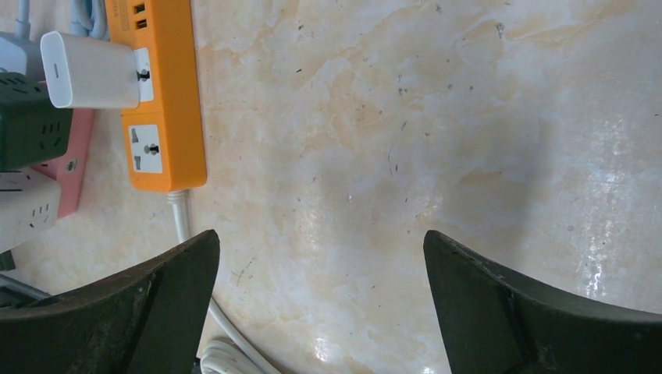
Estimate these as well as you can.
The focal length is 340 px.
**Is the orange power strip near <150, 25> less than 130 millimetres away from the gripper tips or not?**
no

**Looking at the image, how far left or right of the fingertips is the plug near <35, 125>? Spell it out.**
left: two hundred nineteen millimetres

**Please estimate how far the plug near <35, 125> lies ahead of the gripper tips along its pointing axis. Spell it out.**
one hundred nineteen millimetres

